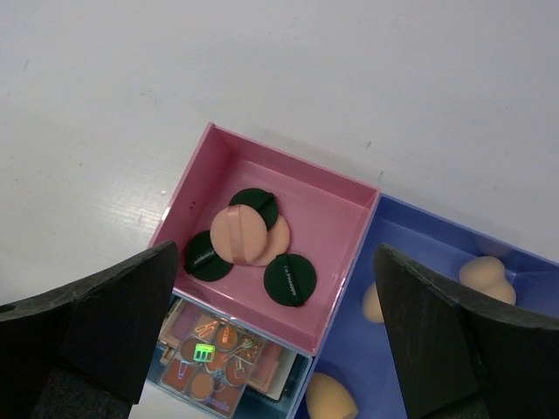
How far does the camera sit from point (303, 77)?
0.401 m

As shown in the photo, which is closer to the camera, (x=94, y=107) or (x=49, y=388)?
(x=49, y=388)

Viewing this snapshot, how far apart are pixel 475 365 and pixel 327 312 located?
24.2 centimetres

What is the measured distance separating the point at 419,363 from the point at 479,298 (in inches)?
1.06

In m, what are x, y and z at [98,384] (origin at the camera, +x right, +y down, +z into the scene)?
(-0.049, 0.046, 0.089)

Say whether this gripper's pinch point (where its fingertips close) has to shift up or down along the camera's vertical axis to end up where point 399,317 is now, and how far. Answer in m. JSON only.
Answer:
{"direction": "down", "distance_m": 0.018}

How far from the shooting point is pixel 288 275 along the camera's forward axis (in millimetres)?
335

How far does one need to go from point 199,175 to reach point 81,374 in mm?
256

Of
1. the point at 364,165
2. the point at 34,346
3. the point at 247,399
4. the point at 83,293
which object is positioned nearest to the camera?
the point at 34,346

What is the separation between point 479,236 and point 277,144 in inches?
8.70

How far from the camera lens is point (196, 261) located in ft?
1.135

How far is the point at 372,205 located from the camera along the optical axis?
29.0cm

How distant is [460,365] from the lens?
0.074 meters

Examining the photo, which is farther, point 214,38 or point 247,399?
point 214,38

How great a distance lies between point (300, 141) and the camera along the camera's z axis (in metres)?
0.384

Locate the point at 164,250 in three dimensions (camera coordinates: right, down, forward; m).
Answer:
(-0.049, 0.017, 0.136)

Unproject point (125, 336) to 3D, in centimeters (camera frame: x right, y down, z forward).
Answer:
(-4.9, 3.9, 10.3)

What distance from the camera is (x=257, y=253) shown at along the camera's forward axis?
331 mm

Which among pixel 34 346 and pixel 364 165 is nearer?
pixel 34 346

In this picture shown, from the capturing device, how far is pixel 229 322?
299 millimetres

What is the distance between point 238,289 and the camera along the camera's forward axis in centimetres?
35.0

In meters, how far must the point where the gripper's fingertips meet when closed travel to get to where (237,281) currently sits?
0.216

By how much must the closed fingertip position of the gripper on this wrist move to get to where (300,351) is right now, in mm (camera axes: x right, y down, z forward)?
(16, 95, 122)

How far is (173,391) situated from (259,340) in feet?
0.256

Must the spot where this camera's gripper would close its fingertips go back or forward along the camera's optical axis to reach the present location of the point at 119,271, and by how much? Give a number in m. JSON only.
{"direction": "back", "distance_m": 0.044}

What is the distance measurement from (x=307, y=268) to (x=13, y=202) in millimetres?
346

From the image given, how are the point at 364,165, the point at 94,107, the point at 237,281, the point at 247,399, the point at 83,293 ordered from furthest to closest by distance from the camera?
the point at 94,107 → the point at 364,165 → the point at 237,281 → the point at 247,399 → the point at 83,293
